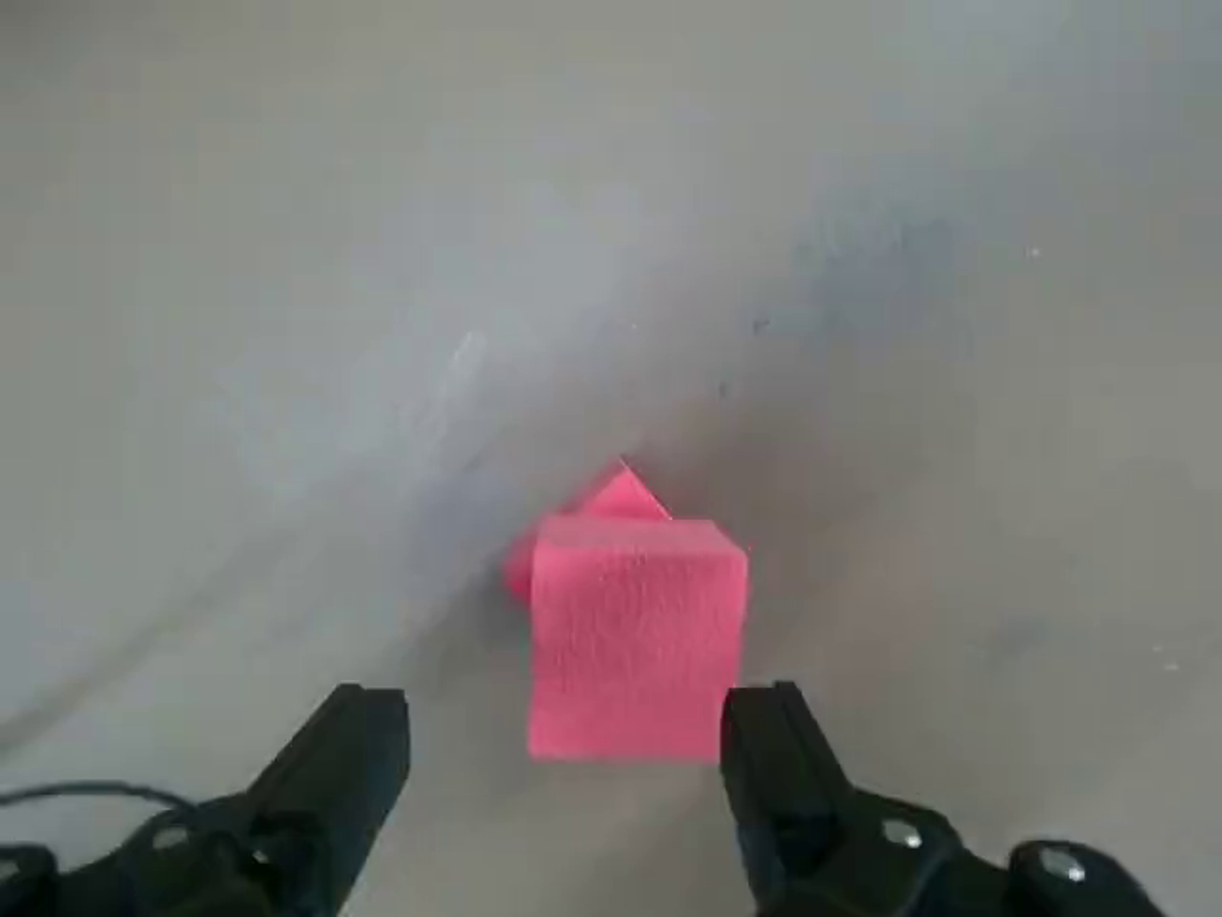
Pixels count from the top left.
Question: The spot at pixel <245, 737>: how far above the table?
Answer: About 0.0 cm.

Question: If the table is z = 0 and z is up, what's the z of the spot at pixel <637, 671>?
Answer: About 12.1 cm.

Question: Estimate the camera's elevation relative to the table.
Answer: About 32.1 cm.

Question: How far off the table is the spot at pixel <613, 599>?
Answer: About 12.1 cm.

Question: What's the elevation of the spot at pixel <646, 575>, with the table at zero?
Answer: About 12.1 cm.

